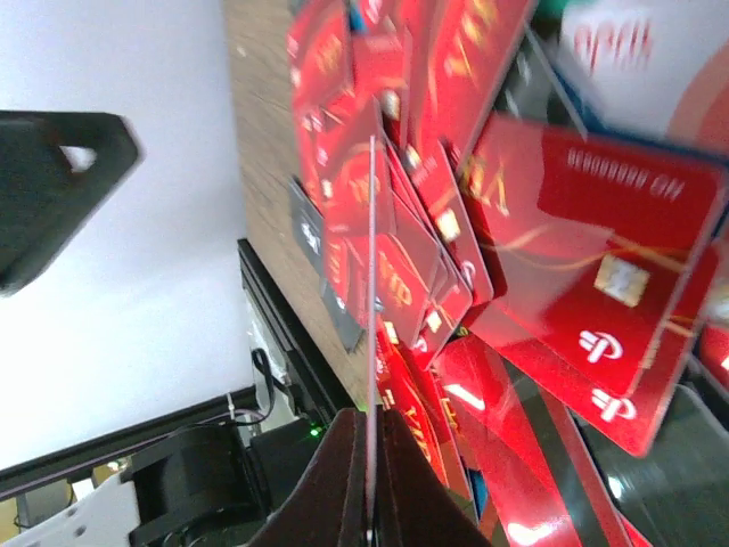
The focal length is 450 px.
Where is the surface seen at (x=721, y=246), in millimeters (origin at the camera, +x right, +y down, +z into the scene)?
(68, -5, 84)

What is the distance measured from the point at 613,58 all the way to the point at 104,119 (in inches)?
5.70

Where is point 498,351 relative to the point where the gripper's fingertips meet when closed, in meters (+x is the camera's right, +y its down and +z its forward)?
(0.042, -0.009, 0.048)

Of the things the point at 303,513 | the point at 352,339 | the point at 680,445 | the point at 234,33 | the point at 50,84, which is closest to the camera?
the point at 303,513

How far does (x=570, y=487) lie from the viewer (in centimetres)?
13.1

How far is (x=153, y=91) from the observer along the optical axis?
1.494ft

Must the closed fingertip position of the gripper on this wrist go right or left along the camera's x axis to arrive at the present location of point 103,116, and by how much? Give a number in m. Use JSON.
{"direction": "left", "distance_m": 0.084}

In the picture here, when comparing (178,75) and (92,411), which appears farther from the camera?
(92,411)

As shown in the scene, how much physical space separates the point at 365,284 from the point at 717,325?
0.156m

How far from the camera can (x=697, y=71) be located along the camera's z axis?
3.46 inches

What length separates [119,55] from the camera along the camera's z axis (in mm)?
426

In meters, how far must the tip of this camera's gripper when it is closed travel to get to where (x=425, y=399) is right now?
0.110

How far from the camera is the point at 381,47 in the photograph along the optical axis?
0.177 meters

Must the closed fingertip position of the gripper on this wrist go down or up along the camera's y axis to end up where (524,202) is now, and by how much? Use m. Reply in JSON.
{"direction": "up", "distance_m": 0.054}

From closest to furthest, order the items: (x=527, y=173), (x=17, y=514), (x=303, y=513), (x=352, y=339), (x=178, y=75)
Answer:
(x=303, y=513)
(x=527, y=173)
(x=352, y=339)
(x=178, y=75)
(x=17, y=514)

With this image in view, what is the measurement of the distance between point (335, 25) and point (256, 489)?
0.314m

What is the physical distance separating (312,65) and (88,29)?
0.989 ft

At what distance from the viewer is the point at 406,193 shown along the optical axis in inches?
6.72

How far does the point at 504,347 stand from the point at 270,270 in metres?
0.342

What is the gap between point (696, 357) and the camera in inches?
3.92

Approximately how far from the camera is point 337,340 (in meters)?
0.322

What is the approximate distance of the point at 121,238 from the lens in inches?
20.37

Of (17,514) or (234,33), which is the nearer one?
(234,33)

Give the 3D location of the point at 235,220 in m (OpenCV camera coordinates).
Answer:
(-0.164, -0.068, 0.573)

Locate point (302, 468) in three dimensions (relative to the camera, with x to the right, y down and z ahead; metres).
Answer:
(-0.047, 0.153, 0.347)

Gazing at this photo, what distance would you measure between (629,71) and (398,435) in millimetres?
94
